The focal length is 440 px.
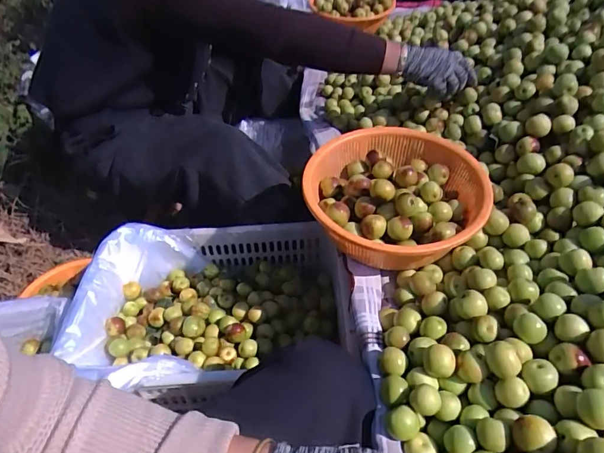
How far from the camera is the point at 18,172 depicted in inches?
63.76

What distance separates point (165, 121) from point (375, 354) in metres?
0.785

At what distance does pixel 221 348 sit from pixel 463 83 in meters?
0.649

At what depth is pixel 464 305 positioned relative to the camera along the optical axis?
52.7 centimetres

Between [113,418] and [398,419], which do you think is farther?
[398,419]

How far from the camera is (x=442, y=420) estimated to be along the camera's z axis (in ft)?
1.537

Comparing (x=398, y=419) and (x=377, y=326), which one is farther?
(x=377, y=326)

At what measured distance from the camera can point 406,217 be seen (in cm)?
59.7

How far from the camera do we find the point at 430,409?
45.1 cm

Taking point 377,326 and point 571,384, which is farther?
point 377,326

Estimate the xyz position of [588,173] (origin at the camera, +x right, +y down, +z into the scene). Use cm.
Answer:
(41.2, -7.6, 63.8)

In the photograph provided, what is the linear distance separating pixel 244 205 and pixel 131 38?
0.467 metres

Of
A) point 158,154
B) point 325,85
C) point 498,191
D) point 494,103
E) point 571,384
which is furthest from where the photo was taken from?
point 325,85

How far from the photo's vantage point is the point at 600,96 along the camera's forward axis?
0.689 m

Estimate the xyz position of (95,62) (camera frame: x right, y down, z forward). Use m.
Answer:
(-0.502, -0.397, 1.044)

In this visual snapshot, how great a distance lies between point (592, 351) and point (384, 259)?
255mm

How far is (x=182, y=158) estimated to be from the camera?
941mm

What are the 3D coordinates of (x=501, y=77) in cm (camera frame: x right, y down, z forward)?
(37.0, -27.7, 81.9)

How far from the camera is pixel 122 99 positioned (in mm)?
1055

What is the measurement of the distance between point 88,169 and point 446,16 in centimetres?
99.5

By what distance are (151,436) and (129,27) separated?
3.156 feet

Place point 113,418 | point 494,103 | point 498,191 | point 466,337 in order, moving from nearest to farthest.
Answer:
1. point 113,418
2. point 466,337
3. point 498,191
4. point 494,103

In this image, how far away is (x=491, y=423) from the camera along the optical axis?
0.432 meters
